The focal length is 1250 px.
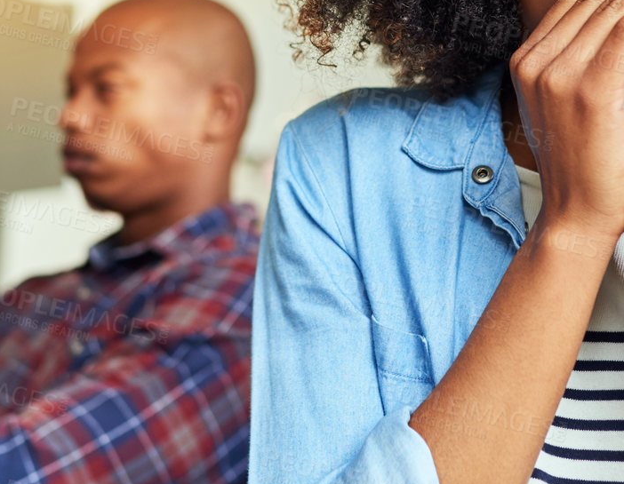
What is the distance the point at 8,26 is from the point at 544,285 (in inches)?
176

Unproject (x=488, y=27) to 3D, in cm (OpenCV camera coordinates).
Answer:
(16, -19, 110)

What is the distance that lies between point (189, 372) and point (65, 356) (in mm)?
286

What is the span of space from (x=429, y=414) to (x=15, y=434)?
781 mm

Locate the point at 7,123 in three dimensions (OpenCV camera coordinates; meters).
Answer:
(-1.18, -0.46, 4.94)

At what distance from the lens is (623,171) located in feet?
2.84

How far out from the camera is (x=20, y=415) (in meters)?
1.57

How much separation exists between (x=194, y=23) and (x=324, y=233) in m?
1.11

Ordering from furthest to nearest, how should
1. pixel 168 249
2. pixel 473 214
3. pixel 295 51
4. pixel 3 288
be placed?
pixel 3 288 > pixel 168 249 > pixel 295 51 > pixel 473 214

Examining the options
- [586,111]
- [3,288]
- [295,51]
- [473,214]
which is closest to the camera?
[586,111]

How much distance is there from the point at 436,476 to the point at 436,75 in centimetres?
43

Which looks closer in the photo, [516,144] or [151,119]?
[516,144]

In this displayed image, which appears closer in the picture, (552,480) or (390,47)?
(552,480)

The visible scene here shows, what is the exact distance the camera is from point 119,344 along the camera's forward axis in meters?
1.68

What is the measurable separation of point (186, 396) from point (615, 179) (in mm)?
828

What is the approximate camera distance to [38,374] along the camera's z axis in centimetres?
182

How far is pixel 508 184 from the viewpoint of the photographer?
1012mm

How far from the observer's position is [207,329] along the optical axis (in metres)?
1.61

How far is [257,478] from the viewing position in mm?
945

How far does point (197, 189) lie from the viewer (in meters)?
1.95

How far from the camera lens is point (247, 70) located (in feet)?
6.78

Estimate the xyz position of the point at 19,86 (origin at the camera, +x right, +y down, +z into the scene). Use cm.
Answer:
(-114, -61, 496)

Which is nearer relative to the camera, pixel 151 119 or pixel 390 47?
pixel 390 47
